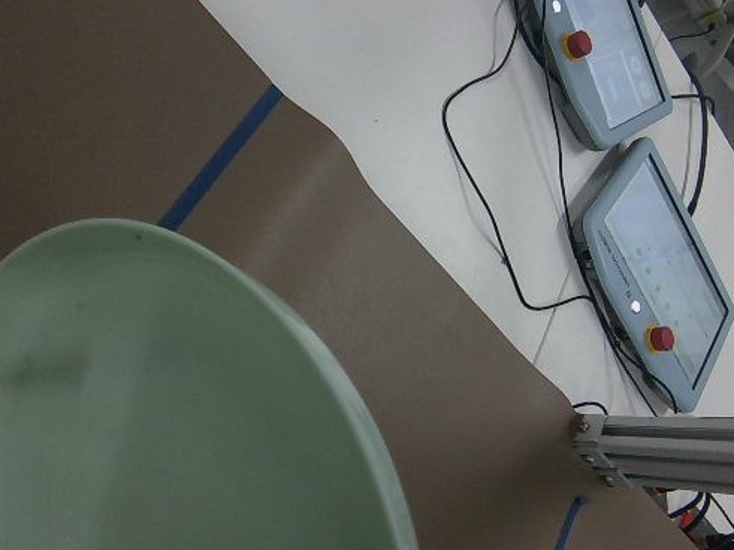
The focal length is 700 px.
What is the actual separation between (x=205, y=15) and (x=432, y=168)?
0.305 meters

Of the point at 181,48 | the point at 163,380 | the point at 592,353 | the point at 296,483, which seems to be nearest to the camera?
the point at 296,483

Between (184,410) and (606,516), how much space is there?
0.479 m

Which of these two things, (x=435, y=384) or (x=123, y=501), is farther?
(x=435, y=384)

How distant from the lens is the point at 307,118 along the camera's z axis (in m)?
0.440

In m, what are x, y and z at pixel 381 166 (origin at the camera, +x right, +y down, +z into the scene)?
(0.013, -0.097, 0.623)

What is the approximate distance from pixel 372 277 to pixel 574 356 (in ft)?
1.273

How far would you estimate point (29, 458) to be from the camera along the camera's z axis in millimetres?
233

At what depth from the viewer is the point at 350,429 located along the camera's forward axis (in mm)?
170

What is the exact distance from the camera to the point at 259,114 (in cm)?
41.9

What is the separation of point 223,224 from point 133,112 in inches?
3.01

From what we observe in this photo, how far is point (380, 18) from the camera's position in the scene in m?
0.646

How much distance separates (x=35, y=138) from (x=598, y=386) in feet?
2.120

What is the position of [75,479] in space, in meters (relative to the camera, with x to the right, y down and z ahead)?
(-0.097, 0.068, 0.231)

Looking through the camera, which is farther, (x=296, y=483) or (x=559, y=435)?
(x=559, y=435)

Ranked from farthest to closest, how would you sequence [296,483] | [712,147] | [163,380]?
[712,147] > [163,380] > [296,483]

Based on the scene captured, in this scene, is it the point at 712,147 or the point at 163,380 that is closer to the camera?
the point at 163,380

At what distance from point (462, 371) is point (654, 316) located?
1.362 feet

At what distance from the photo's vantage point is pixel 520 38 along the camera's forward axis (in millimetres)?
781

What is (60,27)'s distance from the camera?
1.153 feet

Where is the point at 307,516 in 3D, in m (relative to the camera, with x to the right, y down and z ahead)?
(-0.016, 0.067, 0.192)

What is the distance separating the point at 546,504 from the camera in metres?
0.540

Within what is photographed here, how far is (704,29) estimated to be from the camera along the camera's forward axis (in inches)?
84.85
